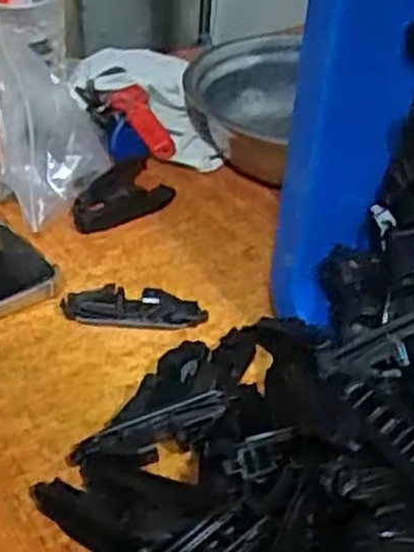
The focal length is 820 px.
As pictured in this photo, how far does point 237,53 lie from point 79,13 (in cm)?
111.1

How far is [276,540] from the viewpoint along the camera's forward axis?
31.0 cm

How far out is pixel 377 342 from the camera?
0.344 metres

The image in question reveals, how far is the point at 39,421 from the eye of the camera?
0.398 metres

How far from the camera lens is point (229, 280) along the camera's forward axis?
0.505 metres

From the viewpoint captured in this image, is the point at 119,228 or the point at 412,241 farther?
the point at 119,228

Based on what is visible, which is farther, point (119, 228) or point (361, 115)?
point (119, 228)

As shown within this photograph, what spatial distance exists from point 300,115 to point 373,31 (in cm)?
4.8

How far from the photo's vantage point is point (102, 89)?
2.076 ft

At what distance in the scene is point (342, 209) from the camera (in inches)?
17.17

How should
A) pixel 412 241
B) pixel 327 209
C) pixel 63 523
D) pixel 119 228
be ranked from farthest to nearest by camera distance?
pixel 119 228 > pixel 327 209 > pixel 412 241 > pixel 63 523

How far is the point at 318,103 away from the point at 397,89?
0.049 meters

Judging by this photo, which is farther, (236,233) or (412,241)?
(236,233)

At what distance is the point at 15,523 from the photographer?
348 mm

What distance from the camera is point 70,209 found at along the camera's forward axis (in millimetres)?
543

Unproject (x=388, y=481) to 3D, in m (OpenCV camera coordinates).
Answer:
(0.065, 0.074, 0.298)

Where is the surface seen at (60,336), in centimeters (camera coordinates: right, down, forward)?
(-8.2, 3.3, 45.0)

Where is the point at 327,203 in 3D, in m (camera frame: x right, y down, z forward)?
(0.061, -0.037, 0.425)

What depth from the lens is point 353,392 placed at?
32.9 cm

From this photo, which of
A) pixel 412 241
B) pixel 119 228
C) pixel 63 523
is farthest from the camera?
pixel 119 228

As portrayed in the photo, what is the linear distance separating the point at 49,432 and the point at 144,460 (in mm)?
55

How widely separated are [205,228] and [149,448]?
21.4 cm
